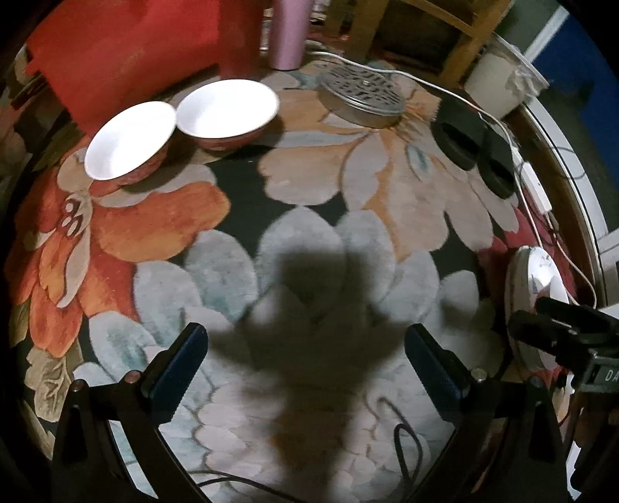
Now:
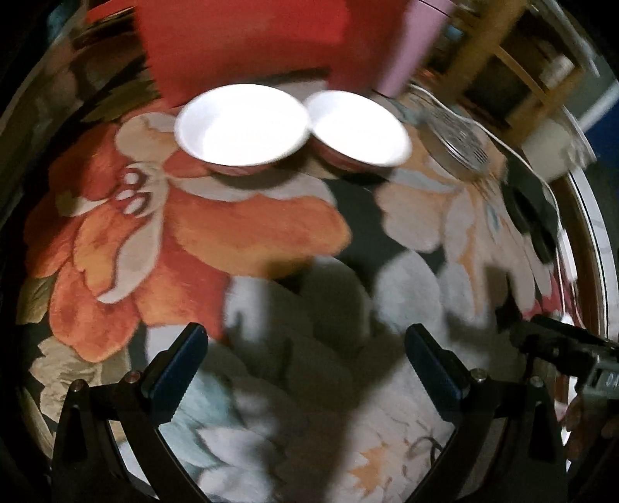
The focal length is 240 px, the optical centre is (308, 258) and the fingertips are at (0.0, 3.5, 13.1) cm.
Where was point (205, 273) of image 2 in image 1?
[119, 266]
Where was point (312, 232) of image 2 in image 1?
[195, 212]
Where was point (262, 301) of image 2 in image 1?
[159, 279]
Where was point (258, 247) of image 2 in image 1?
[154, 236]
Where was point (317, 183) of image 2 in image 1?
[200, 169]
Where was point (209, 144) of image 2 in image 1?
[114, 164]
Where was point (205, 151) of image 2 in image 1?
[111, 171]
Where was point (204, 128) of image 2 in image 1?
[108, 153]
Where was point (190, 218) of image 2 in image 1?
[107, 226]
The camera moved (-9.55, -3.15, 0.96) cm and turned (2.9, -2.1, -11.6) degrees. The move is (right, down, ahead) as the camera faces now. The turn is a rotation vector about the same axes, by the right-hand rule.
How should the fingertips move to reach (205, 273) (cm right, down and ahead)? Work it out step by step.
Match in image 1: (119, 266)
Lens distortion: too large to triangulate
Depth by eye ≈ 17.6 cm
Right of the camera ≈ -8.2 cm
Down from the camera ≈ 1.2 cm
From the fingertips = (right, down, depth) - fingertips = (-8.2, 1.2, 17.6) - (0.0, 3.5, 13.1) = (-8.2, -2.3, 4.5) cm
Between the fingers? no
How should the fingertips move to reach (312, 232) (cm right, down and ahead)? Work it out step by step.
Match in image 1: (195, 212)
Lens distortion: too large to triangulate
Depth by eye ≈ 20.8 cm
Right of the camera = (x - centre x) × depth / focal length = (312 - 308) × 20.8 / 240 = 0.3 cm
Down from the camera = (y - centre y) × depth / focal length = (232 - 258) × 20.8 / 240 = -2.3 cm
From the fingertips = (right, down, depth) - fingertips = (0.3, -2.3, 20.8) - (0.0, 3.5, 13.1) = (0.3, -5.8, 7.7) cm
Between the fingers? no
